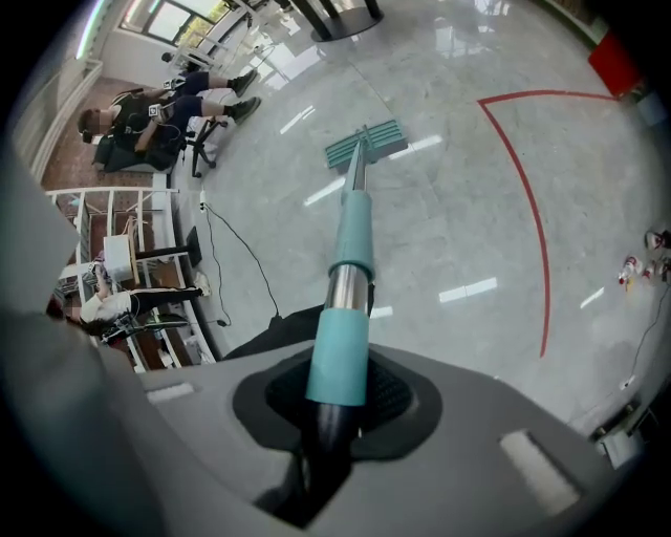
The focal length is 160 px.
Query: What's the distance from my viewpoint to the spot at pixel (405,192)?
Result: About 20.5 inches.
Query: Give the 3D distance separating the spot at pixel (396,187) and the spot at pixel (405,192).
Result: It's about 1.5 inches.
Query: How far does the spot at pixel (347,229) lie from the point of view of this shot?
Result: Estimated at 4.3 inches.
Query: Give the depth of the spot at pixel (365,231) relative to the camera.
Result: Somewhere near 4.3 inches.
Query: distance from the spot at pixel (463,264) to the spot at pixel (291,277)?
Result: About 30.1 inches.
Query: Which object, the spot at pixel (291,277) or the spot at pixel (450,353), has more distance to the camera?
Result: My answer is the spot at pixel (291,277).
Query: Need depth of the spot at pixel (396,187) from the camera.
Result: I'd estimate 20.8 inches.
